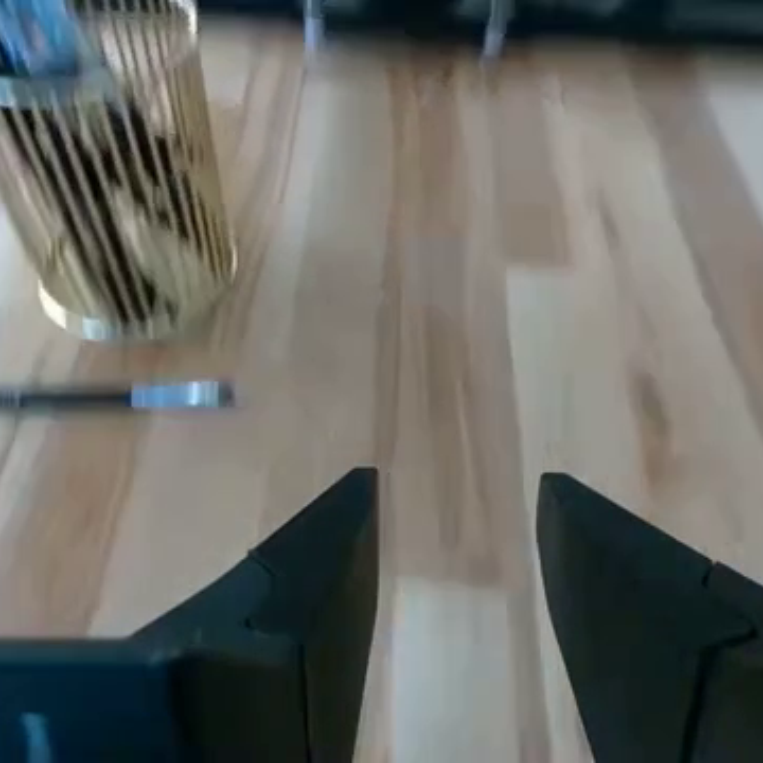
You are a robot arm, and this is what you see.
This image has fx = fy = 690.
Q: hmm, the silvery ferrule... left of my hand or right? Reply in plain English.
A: For alignment with the silvery ferrule, the direction of travel is left.
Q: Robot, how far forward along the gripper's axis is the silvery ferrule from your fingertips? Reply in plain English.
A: Moving straight along its axis, the tool tip reaches the level of the silvery ferrule after 13.7 centimetres.
